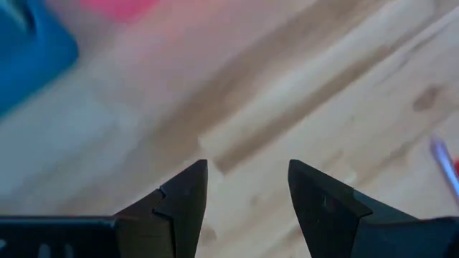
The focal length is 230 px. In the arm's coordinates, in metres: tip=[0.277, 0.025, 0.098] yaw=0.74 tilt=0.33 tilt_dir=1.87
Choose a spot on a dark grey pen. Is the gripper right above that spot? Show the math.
Dark grey pen: pixel (439, 149)
Where the gripper would land: (224, 145)
Gap right in the image ≈ 0.239 m
Gap up in the image ≈ -0.010 m
Image right, in the arm's axes = (cos(yaw), sin(yaw)) = (cos(0.74), sin(0.74)) = (0.738, 0.674)
Image up, in the arm's axes = (-sin(yaw), cos(yaw)) = (-0.674, 0.738)
Move = gap right × image right + gap up × image up = 0.239 × (0.738, 0.674) + (-0.010) × (-0.674, 0.738) = (0.183, 0.154) m
New position = tip + move = (0.277, 0.025) + (0.183, 0.154) = (0.460, 0.179) m
Length of the move = √(0.183² + 0.154²) = 0.239 m
Lined up (within 0.02 m)? 0.239 ≥ 0.02, so no
